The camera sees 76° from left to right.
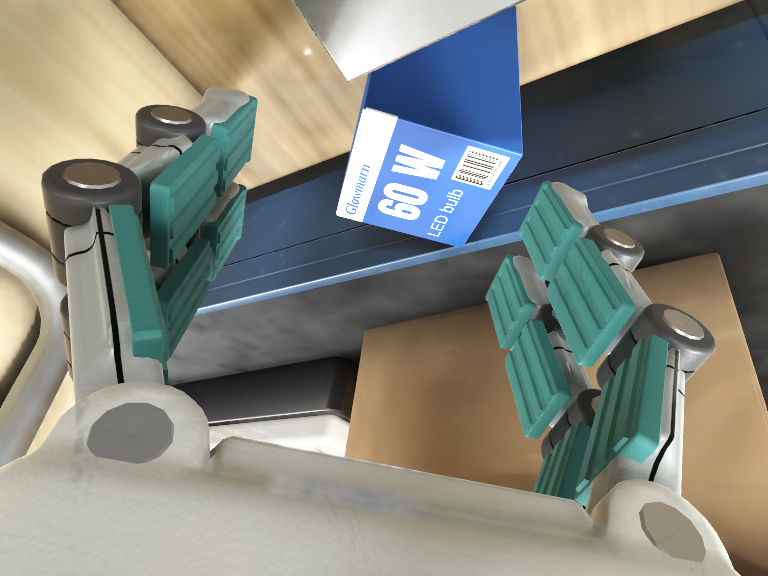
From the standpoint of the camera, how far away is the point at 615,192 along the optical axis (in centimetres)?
23.9

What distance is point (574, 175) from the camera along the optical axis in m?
0.258

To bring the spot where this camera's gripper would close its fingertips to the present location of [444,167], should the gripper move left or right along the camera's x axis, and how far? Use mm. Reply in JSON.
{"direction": "right", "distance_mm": 24}

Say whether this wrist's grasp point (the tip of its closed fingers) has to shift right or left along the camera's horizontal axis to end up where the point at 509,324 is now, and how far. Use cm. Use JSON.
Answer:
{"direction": "right", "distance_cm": 3.9}

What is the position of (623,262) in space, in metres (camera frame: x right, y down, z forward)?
(0.060, -0.006, 0.123)

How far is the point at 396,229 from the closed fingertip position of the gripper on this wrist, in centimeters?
8.9

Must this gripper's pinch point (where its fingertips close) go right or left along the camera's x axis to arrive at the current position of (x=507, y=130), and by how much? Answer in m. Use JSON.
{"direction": "right", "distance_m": 0.049}

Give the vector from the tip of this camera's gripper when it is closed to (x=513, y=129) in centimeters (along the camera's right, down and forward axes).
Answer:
(5.1, -4.6, 4.8)

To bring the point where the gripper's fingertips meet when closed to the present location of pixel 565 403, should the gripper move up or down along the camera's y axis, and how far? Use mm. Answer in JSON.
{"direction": "down", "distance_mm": 48}

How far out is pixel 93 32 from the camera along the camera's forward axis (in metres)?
0.257

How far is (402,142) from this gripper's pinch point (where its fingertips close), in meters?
0.059

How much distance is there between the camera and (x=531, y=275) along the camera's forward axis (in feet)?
0.518

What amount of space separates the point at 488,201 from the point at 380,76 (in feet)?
0.223

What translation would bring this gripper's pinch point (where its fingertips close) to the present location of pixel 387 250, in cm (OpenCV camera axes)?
(0.2, -0.5, 15.3)

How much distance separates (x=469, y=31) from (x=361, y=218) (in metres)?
0.098

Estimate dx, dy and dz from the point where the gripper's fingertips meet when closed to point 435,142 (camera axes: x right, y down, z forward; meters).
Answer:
(0.020, -0.038, 0.041)

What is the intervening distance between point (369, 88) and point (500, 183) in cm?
6.5

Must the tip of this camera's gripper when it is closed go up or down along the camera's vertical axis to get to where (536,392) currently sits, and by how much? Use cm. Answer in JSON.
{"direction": "down", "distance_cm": 4.5}

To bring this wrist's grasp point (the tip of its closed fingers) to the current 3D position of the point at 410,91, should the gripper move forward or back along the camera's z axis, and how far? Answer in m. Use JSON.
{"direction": "forward", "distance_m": 0.044}

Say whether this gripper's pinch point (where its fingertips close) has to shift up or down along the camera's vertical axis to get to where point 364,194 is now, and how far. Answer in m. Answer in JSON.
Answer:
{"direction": "up", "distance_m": 0.024}
